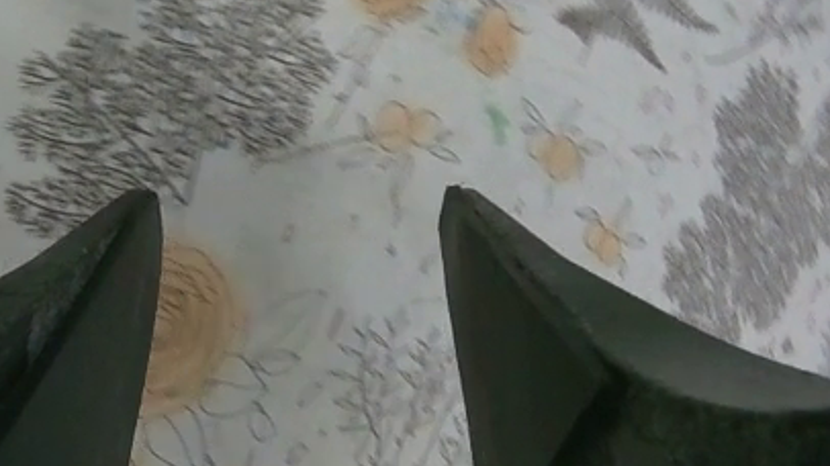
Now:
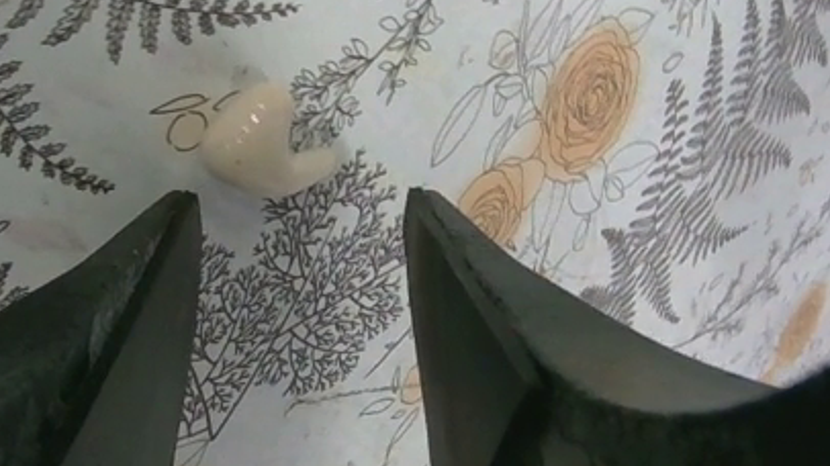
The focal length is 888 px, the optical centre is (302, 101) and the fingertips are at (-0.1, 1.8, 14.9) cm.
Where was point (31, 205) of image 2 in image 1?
out of view
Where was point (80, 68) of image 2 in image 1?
out of view
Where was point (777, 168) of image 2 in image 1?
out of view
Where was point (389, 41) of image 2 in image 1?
out of view
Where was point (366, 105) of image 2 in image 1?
out of view
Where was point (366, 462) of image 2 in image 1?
[374, 214]
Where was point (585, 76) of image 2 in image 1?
out of view
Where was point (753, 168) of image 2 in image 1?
out of view
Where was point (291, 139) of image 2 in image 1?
out of view
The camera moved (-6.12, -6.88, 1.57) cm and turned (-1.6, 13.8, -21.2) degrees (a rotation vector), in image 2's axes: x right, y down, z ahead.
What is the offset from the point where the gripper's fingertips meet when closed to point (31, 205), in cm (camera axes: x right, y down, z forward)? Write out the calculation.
Same point in image 1: out of view, so can't triangulate
Depth by eye ≈ 13.4 cm
Right of the camera = (x - centre x) * depth / focal length = (31 - 302) * 13.4 / 888 = -4.1 cm
Down from the camera = (y - centre y) * depth / focal length = (205 - 101) * 13.4 / 888 = 1.6 cm
From the fingertips = (right, down, depth) - fingertips = (-4.1, 1.6, 13.4) - (-0.1, 1.8, 14.9) = (-4.0, -0.2, -1.5) cm
Would closing now pinch that exact spot? maybe
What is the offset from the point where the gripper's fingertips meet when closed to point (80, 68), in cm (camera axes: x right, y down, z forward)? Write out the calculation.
Same point in image 1: out of view, so can't triangulate
Depth by eye ≈ 13.1 cm
Right of the camera = (x - centre x) * depth / focal length = (80 - 302) * 13.1 / 888 = -3.3 cm
Down from the camera = (y - centre y) * depth / focal length = (68 - 101) * 13.1 / 888 = -0.5 cm
From the fingertips = (right, down, depth) - fingertips = (-3.3, -0.5, 13.1) - (-0.1, 1.8, 14.9) = (-3.2, -2.3, -1.8) cm
Would closing now pinch that exact spot? no
